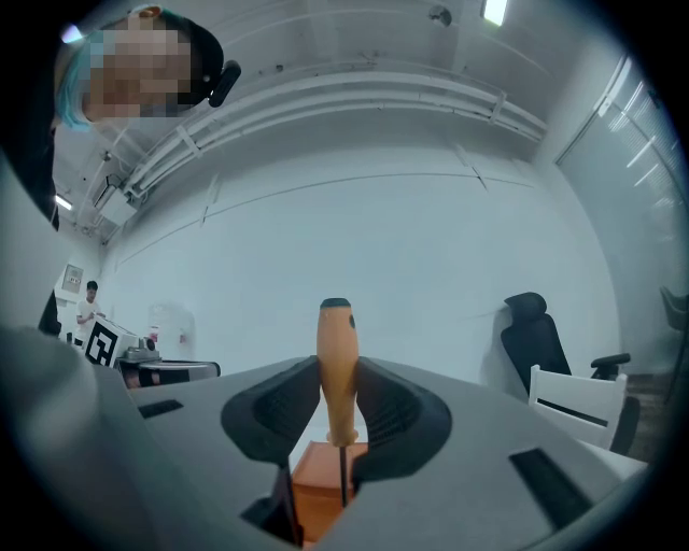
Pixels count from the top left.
Distance of the orange handle near <334, 345> relative to point <215, 248>? Write "unknown" for anything that's not in the picture. Answer: 143.3 cm
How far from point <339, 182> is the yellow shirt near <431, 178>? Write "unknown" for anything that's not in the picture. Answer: unknown
Find the distance between point <340, 327> and the camera. Answer: 10.0 cm
